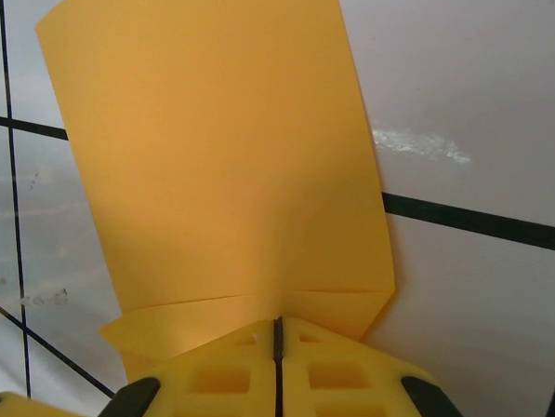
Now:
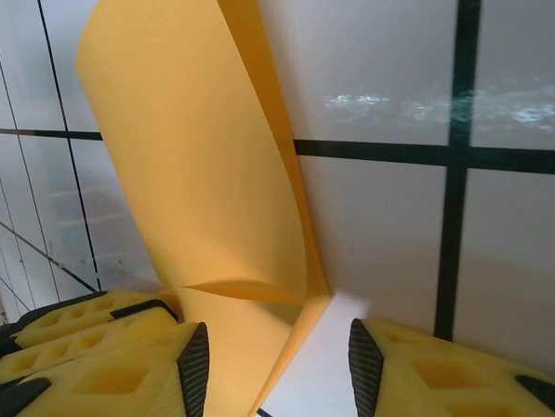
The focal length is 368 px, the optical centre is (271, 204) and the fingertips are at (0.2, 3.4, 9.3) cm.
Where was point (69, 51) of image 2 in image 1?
[33, 11]
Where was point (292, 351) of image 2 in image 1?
out of view
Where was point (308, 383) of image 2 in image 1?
out of view
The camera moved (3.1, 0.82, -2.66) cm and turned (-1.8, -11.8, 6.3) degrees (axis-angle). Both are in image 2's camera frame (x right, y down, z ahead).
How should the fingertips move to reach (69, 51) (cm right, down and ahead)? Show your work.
In image 1: (33, 11)
Lens distortion: small
Without the rotation = (33, 11) rotated by (1.8, 11.8, -6.3) degrees = (109, 39)
Parallax in x = 109 - 69 = 40 px
Pixels from centre = 109 - 271 = -162 px
Depth = (focal length * move right - pixels from centre * move ahead) / parallax = (368 * 3.1 - (-162) * (-2.66)) / 40 = (1140.8 - 430.92) / 40 = 709.88 / 40 = 17.7 cm
Right of the camera = (x - centre x) * depth / focal length = (69 - 271) * 17.7 / 368 = -9.7 cm
Down from the camera = (y - centre y) * depth / focal length = (51 - 204) * 17.7 / 368 = -7.4 cm
From the fingertips = (right, down, depth) - fingertips = (-9.7, -7.4, 17.7) - (0.2, 3.4, 9.3) = (-9.9, -10.8, 8.4) cm
Between the fingers? no
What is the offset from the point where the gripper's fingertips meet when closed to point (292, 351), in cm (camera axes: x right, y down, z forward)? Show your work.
In image 1: out of view, so can't triangulate
Estimated depth ≈ 11.5 cm
Right of the camera = (x - centre x) * depth / focal length = (292 - 271) * 11.5 / 368 = 0.7 cm
Down from the camera = (y - centre y) * depth / focal length = (351 - 204) * 11.5 / 368 = 4.6 cm
From the fingertips = (right, down, depth) - fingertips = (0.7, 4.6, 11.5) - (0.2, 3.4, 9.3) = (0.5, 1.2, 2.2) cm
Between the fingers? no
